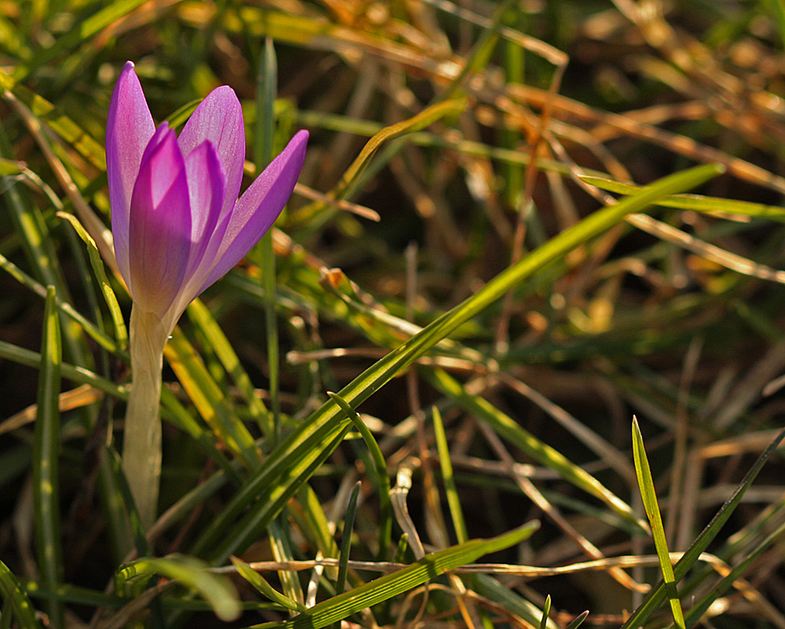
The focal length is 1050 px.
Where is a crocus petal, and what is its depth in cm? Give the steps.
Pixel: (125, 154)
Edges: (126, 283), (129, 61)
Size in pixels = √((129 - 126)² + (283 - 61)²) = 222 px
Physical size ≈ 3.4 cm
Depth = focal length · physical size / size in pixels = 1050 · 3.4 / 222 = 16.1 cm
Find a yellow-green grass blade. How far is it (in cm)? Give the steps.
Pixel: (404, 356)
Edges: (196, 553), (710, 164)
Size in pixels = √((710 - 196)² + (553 - 164)²) = 645 px
Physical size ≈ 10.9 cm
Depth = focal length · physical size / size in pixels = 1050 · 10.9 / 645 = 17.7 cm
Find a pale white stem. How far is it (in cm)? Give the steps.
Pixel: (144, 414)
Edges: (144, 528), (146, 313)
Size in pixels = √((146 - 144)² + (528 - 313)²) = 215 px
Physical size ≈ 3.7 cm
Depth = focal length · physical size / size in pixels = 1050 · 3.7 / 215 = 18.1 cm
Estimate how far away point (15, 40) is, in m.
0.241
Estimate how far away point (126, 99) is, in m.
0.163
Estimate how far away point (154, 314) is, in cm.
16.8
